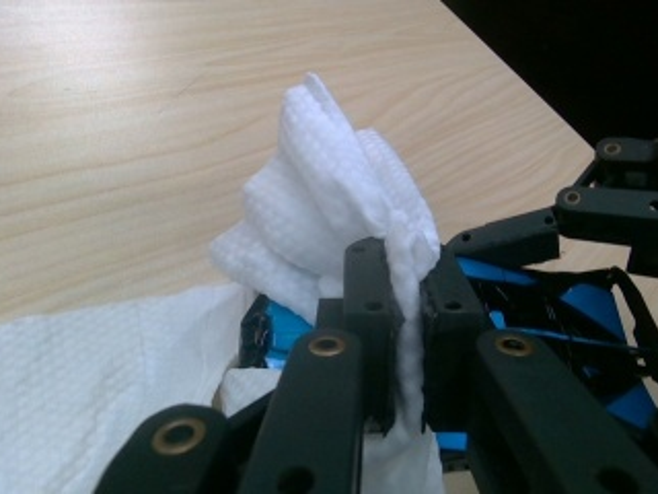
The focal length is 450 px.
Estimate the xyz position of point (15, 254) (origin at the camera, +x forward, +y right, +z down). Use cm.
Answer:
(17.2, -11.7, 0.3)

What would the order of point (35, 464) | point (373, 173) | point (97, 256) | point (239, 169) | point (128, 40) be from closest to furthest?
point (373, 173) → point (35, 464) → point (97, 256) → point (239, 169) → point (128, 40)

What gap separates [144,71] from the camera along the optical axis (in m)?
0.245

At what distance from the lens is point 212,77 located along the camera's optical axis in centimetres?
26.2

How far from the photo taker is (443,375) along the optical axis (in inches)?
3.02

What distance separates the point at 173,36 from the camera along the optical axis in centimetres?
26.9

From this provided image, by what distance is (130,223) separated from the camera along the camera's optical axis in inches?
7.65

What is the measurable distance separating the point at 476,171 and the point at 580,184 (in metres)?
0.158

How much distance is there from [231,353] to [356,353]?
0.392ft

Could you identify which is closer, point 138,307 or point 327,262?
point 327,262

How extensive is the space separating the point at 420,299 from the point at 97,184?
167 millimetres

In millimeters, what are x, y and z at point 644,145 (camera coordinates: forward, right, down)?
(141, 104, -34)

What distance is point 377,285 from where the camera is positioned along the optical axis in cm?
8.4

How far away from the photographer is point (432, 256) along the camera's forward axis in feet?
0.304

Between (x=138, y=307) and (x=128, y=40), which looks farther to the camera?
(x=128, y=40)

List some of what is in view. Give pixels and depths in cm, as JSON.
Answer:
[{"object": "white wipe", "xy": [348, 206], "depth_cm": 10.2}]

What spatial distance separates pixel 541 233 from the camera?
144mm

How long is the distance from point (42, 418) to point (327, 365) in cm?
13.0
